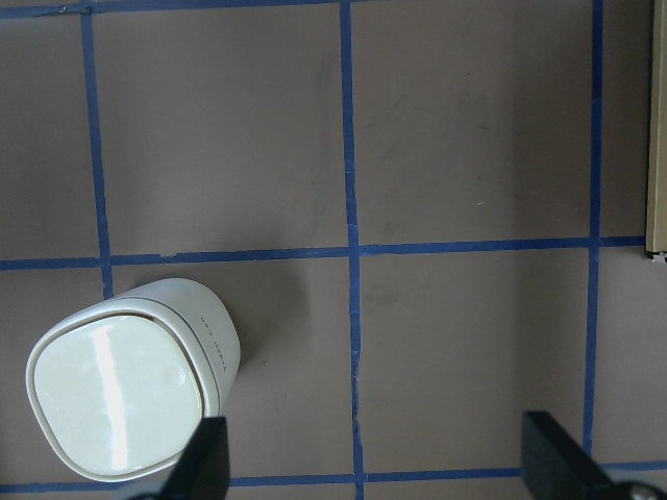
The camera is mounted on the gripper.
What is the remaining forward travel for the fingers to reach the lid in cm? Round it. 18 centimetres.
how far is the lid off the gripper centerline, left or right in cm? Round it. That's 17 centimetres left.
